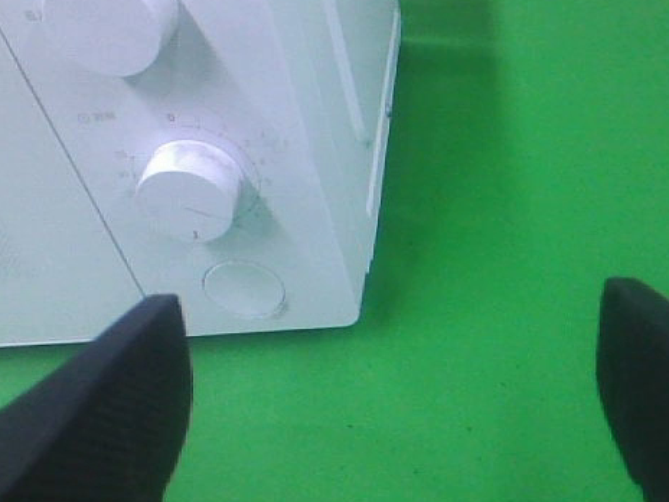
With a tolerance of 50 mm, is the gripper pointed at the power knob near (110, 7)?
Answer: no
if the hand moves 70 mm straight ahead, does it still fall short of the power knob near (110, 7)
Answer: yes
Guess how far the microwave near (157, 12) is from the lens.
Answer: approx. 217 mm
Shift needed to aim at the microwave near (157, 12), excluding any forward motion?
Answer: 64 mm to the left / 33 mm up
